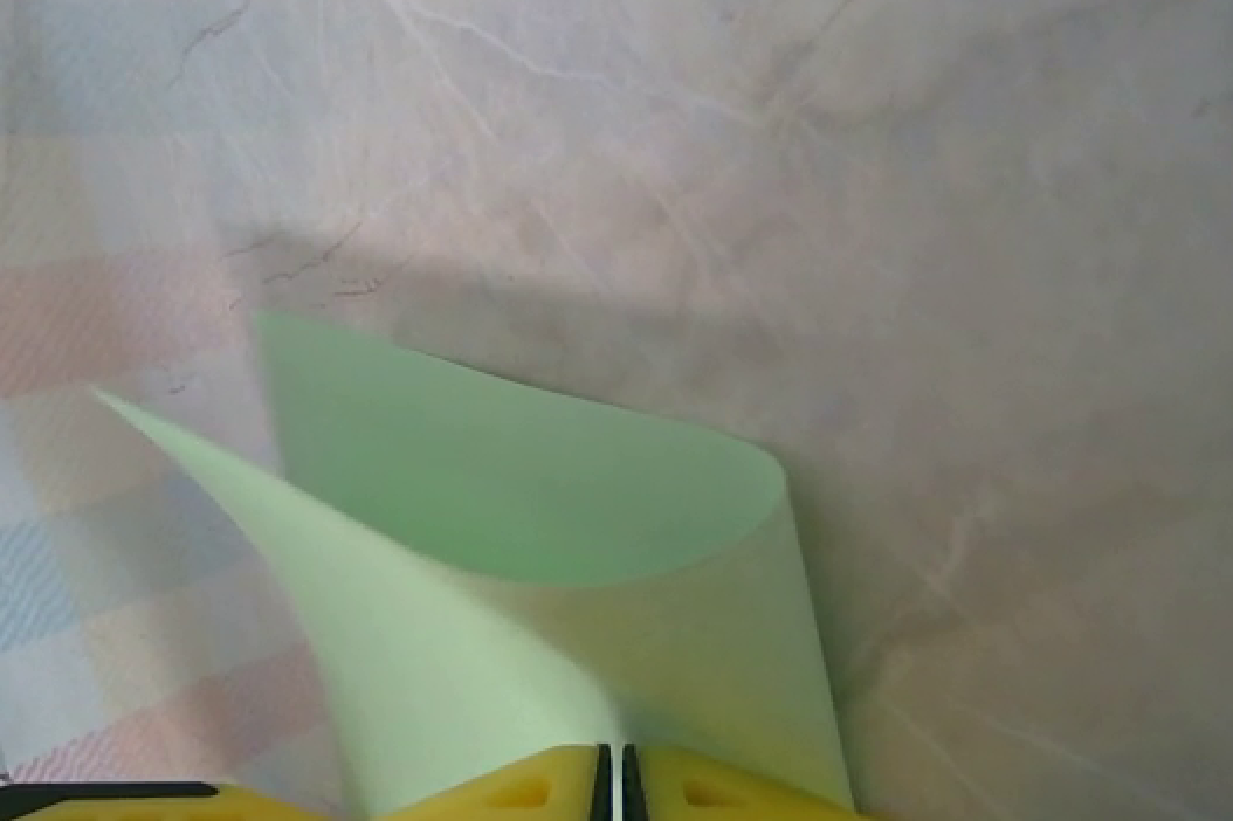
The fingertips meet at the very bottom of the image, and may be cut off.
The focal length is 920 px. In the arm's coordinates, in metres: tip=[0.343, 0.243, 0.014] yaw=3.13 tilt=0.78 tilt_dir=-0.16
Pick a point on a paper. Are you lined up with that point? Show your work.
Paper: at (522, 569)
Where the gripper would land if it went straight down: (628, 783)
Gap right in the picture ≈ -0.016 m
Gap up in the picture ≈ 0.018 m
Picture right, in the arm's axes = (cos(yaw), sin(yaw)) = (cos(3.13), sin(3.13)) = (-1.000, 0.012)
Picture up, in the arm's axes = (-sin(yaw), cos(yaw)) = (-0.012, -1.000)
Move = gap right · picture right + gap up · picture up = -0.016 · (-1.000, 0.012) + 0.018 · (-0.012, -1.000) = (0.016, -0.018) m
Goal = tip + move = (0.343, 0.243) + (0.016, -0.018) = (0.359, 0.225) m
Length of the move = √(0.016² + (-0.018)²) = 0.024 m
Lined up (within 0.02 m)? 0.024 ≥ 0.02, so no
